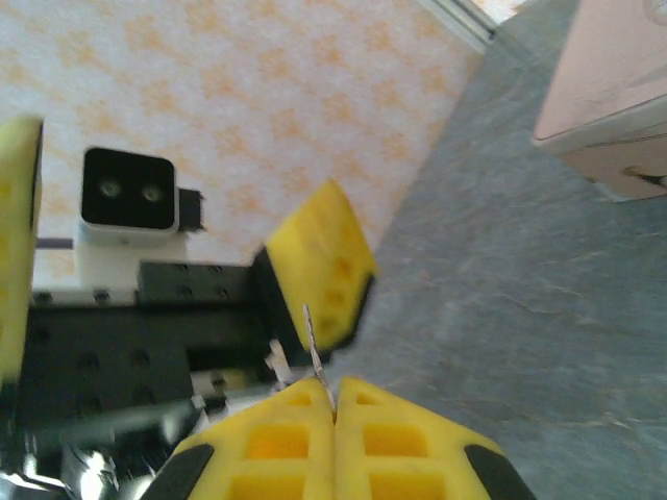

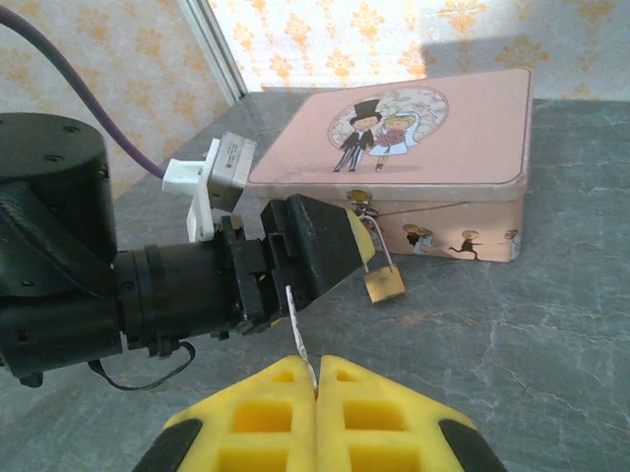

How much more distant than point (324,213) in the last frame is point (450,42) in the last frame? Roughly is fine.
12 inches
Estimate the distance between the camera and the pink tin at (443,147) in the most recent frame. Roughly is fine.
12 inches
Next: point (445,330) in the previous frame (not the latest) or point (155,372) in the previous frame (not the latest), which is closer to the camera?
point (155,372) in the previous frame (not the latest)
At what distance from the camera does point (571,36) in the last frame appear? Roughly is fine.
17 inches
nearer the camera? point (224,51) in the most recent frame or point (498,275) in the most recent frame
point (498,275) in the most recent frame
